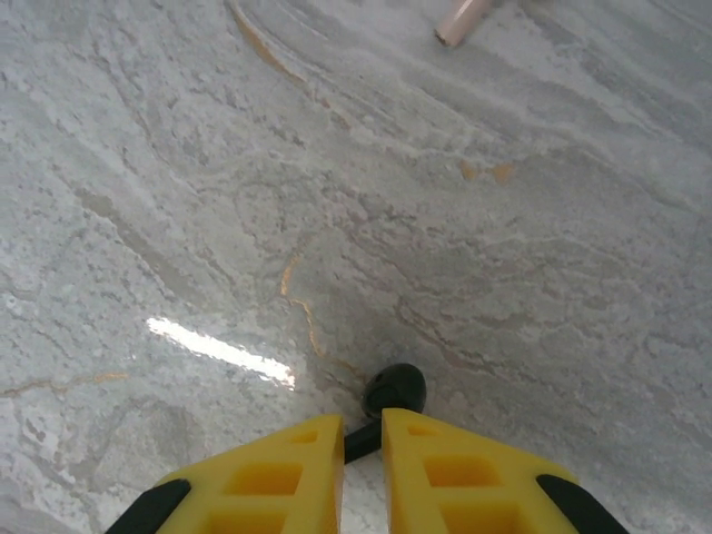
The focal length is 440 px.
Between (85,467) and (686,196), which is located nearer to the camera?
(686,196)

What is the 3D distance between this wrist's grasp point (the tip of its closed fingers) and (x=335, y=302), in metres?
0.031

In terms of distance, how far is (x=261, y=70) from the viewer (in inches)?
4.01

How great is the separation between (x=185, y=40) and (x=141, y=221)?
0.045m

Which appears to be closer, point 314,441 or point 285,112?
point 314,441

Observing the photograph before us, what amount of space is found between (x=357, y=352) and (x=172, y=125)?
0.235 feet

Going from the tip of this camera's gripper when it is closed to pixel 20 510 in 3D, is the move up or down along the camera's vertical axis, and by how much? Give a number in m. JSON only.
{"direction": "down", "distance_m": 0.033}

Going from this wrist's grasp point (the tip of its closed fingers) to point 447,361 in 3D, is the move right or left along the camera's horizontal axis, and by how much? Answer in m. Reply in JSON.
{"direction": "right", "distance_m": 0.021}

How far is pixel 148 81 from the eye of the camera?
105 mm

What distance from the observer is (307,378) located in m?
0.109

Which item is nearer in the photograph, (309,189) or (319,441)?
(319,441)

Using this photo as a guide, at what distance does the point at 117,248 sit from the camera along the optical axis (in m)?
0.110

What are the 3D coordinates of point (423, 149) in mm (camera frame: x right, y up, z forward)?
(15, 27, 100)

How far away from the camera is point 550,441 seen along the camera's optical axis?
0.343 ft

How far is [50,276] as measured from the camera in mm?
113

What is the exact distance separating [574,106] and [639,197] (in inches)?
0.99

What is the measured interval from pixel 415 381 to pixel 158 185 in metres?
0.079

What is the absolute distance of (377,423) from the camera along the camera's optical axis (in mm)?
105

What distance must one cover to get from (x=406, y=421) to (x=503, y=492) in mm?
26

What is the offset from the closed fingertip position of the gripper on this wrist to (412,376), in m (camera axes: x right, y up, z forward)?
(0.012, 0.010, 0.010)

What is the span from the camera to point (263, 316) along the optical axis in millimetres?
108

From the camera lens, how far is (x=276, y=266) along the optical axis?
0.107 meters

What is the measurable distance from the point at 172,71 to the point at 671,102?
114 mm

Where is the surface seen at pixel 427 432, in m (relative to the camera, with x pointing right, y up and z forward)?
(0.013, -0.031, 0.080)

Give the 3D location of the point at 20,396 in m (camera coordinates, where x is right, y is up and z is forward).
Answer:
(-0.092, -0.035, 0.118)
